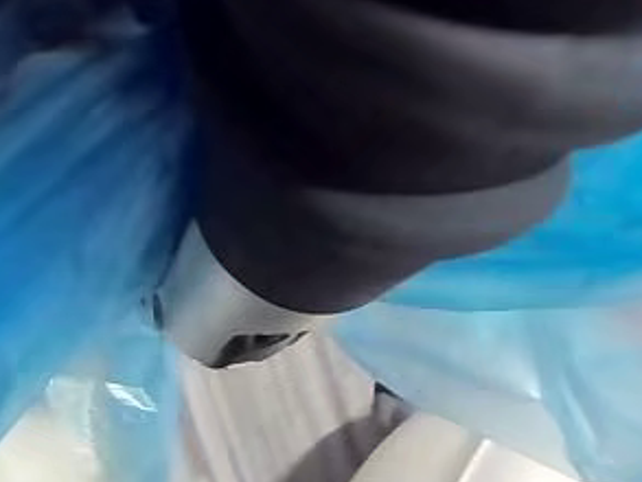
**distance from camera to the spot at pixel 248,233?**
8.0 centimetres

**distance from camera to the spot at pixel 467,213?**
6.7 centimetres

**distance from camera to the spot at pixel 290,434?**
99.6 centimetres

